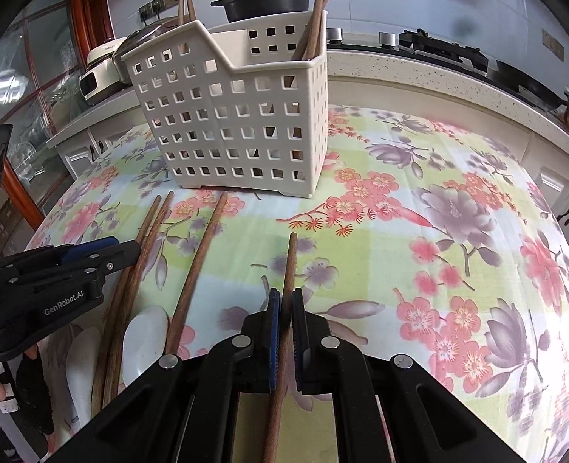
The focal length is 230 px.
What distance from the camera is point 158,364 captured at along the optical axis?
60mm

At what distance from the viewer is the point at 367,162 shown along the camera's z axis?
0.22m

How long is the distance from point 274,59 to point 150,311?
222mm

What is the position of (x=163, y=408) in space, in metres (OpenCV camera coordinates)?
(-0.033, 0.048, 0.043)

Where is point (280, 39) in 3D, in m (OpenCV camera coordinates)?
(-0.004, -0.165, 0.150)

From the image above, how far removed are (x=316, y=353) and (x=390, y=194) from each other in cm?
15.4

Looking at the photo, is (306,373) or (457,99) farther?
(457,99)

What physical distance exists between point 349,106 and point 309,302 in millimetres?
326

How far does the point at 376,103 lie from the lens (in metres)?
0.31

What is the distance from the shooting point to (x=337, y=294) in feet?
0.43

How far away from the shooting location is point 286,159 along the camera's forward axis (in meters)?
0.16

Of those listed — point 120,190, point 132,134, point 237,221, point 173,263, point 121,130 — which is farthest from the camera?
point 121,130

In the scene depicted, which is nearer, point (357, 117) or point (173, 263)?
point (173, 263)

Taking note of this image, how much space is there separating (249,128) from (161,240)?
0.373 feet

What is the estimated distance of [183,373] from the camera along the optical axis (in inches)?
2.43

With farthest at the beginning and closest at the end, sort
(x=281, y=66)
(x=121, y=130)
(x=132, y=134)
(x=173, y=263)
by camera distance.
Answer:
1. (x=121, y=130)
2. (x=132, y=134)
3. (x=173, y=263)
4. (x=281, y=66)

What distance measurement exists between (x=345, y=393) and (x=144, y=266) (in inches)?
6.59

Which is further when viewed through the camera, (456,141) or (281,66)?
(456,141)

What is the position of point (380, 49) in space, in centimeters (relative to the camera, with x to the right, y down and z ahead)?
(17.1, -32.8, 29.7)

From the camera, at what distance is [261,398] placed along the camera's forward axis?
0.314ft

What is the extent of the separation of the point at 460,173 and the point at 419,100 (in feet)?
0.53

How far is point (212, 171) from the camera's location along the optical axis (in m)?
0.19

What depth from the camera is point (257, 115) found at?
0.14m
